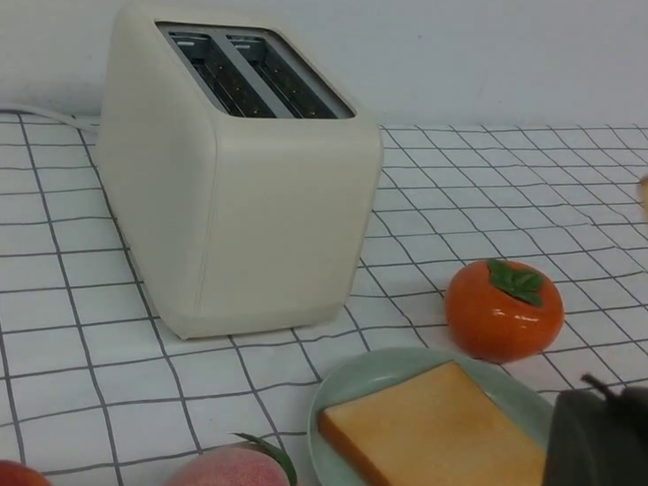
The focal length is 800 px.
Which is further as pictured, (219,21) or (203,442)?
(219,21)

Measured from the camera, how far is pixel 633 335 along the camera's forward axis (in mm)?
662

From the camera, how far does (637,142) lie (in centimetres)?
104.8

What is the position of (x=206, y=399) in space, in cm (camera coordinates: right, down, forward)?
(-7.2, 9.6, 48.8)

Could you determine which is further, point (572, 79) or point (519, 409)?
point (572, 79)

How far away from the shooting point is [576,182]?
89.8 cm

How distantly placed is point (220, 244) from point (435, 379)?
16.5cm

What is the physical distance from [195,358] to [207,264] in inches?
3.06

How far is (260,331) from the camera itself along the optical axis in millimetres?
553

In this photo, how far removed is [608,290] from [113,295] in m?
0.428

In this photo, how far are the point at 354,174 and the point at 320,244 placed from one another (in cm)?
5.1

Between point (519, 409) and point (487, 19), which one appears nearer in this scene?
point (519, 409)

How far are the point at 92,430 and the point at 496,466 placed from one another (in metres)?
0.229

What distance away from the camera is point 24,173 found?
652 millimetres

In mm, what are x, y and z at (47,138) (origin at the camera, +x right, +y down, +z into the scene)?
(-248, -94, 709)

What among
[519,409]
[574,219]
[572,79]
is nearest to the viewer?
[519,409]

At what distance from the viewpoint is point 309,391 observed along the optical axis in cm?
51.6

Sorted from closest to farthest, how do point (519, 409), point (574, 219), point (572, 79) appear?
point (519, 409)
point (574, 219)
point (572, 79)

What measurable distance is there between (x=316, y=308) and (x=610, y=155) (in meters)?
0.600

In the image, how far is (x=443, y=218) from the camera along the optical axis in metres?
0.760

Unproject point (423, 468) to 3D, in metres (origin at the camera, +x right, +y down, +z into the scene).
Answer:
(0.055, 0.125, 0.446)

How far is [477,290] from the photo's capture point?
0.562 meters

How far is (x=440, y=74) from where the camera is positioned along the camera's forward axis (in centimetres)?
89.9
